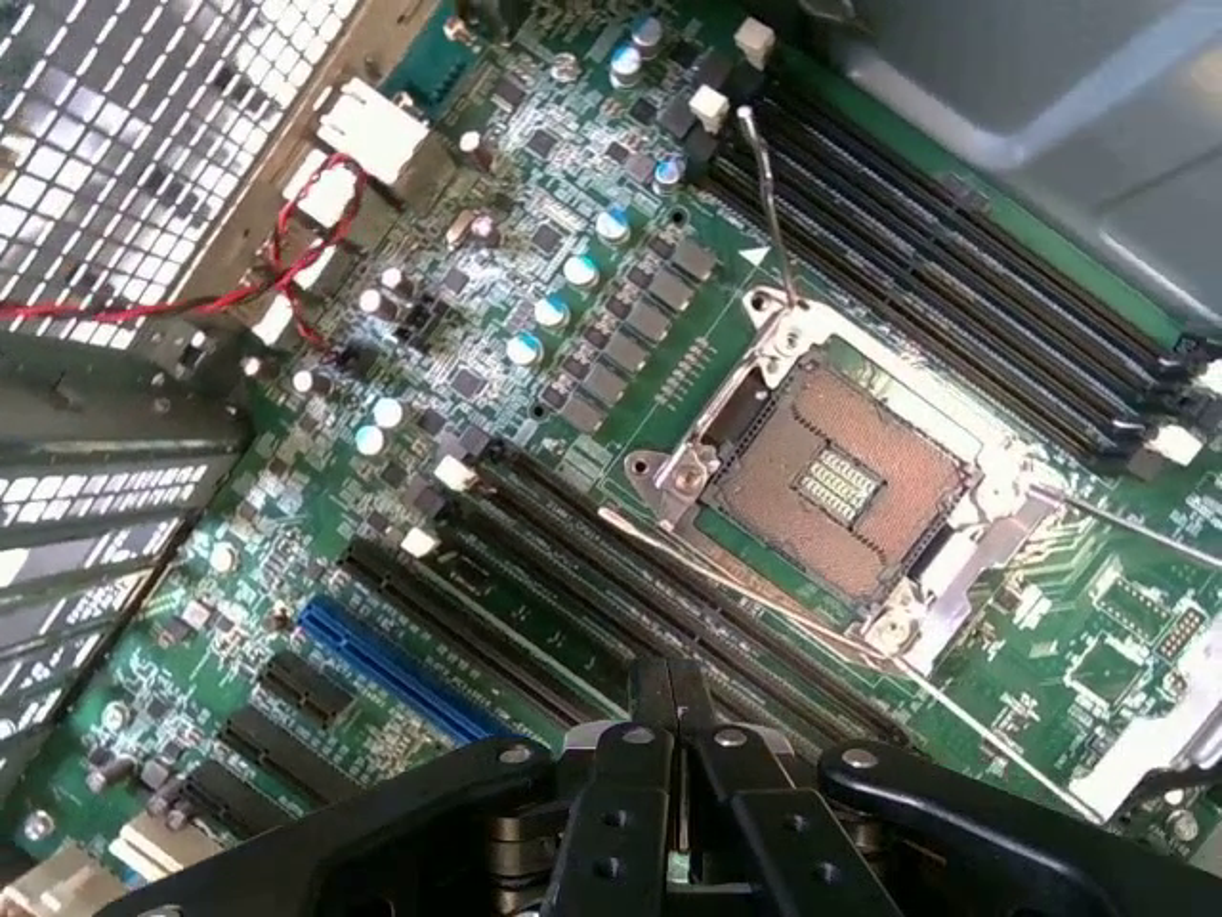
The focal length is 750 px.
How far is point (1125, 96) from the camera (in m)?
0.15
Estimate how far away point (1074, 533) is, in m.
0.21
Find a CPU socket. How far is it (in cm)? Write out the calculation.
Position in the image: (831, 469)
Endpoints: (761, 592), (926, 367)
Size in pixels = √((926 − 761)² + (592 − 367)²) = 279 px
Physical size ≈ 7.7 cm
Distance = focal length × physical size / size in pixels = 750 × 7.7 / 279 = 20.7 cm
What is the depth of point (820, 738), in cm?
21.0
